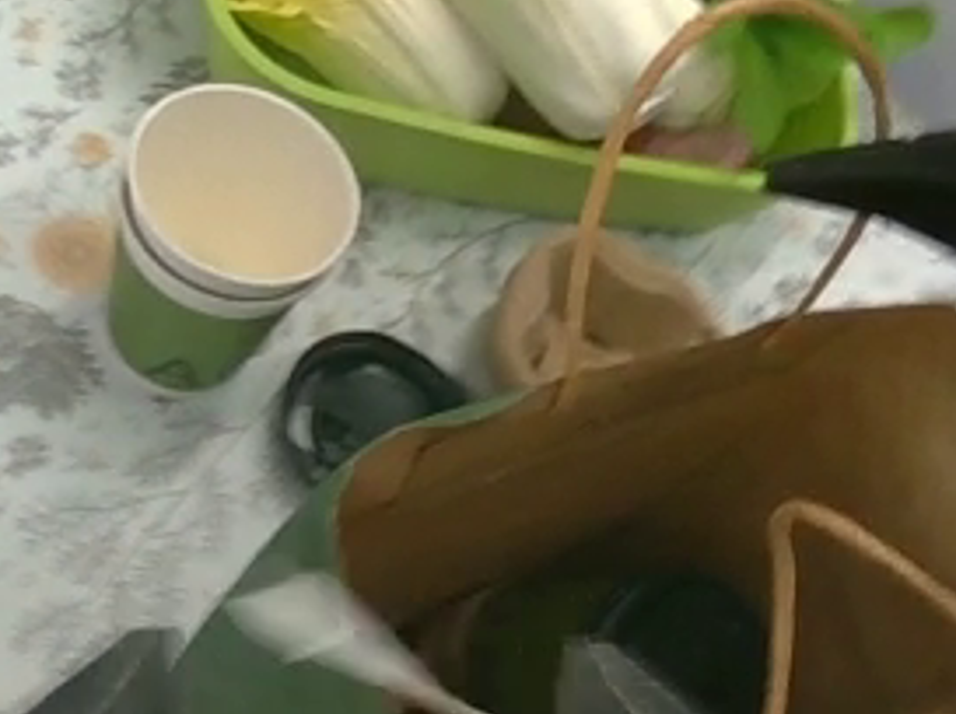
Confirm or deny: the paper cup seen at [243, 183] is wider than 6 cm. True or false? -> true
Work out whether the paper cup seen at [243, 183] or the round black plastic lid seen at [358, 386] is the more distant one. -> the round black plastic lid
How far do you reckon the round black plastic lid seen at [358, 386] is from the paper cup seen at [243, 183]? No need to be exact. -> about 15 cm
